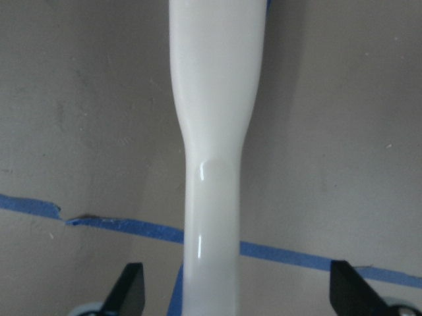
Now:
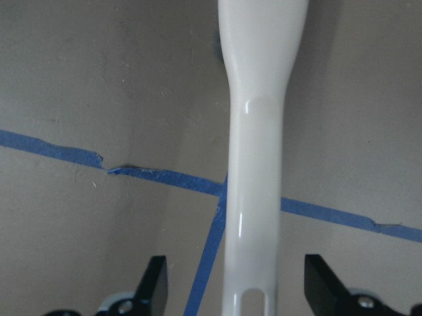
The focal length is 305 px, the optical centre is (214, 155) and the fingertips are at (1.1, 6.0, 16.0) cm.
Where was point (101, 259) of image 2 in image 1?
[60, 312]
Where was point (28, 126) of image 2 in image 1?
out of view
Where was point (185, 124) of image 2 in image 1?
[148, 172]
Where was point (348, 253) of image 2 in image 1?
[320, 297]
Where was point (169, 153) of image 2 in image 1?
[131, 201]
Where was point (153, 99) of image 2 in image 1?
[114, 147]
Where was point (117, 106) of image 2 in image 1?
[75, 155]
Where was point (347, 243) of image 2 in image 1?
[319, 287]
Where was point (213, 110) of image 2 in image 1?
[177, 158]
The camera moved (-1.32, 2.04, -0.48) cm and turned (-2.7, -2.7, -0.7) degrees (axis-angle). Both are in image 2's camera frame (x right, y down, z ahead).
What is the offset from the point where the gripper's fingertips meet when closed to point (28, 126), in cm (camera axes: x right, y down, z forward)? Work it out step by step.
In image 1: out of view, so can't triangulate
Depth by eye ≈ 18.2 cm
Right of the camera = (x - centre x) * depth / focal length = (28 - 214) * 18.2 / 305 = -11.1 cm
Down from the camera = (y - centre y) * depth / focal length = (126 - 155) * 18.2 / 305 = -1.7 cm
From the fingertips = (right, down, depth) - fingertips = (-11.1, -1.7, 18.2) - (1.1, 6.0, 16.0) = (-12.2, -7.7, 2.2) cm
Would the fingertips close on that exact spot? no
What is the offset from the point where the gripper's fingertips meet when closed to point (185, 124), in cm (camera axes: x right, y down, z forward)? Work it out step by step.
In image 1: (148, 172)
Lens distortion: small
Corrected for the turn = (148, 172) rotated by (2.7, 2.7, 0.7) degrees = (163, 157)
Parallax in y = 157 - 124 = 33 px
Pixels from centre = 157 - 155 = 2 px
Depth = (focal length * move down - pixels from centre * move ahead) / parallax = (305 * 2.04 - 2 * (-0.48)) / 33 = (622.2 - (-0.96)) / 33 = 623.16 / 33 = 18.9 cm
Right of the camera = (x - centre x) * depth / focal length = (185 - 214) * 18.9 / 305 = -1.8 cm
Down from the camera = (y - centre y) * depth / focal length = (124 - 155) * 18.9 / 305 = -1.9 cm
From the fingertips = (right, down, depth) - fingertips = (-1.8, -1.9, 18.9) - (1.1, 6.0, 16.0) = (-2.9, -7.9, 2.9) cm
Would the fingertips close on that exact spot? no
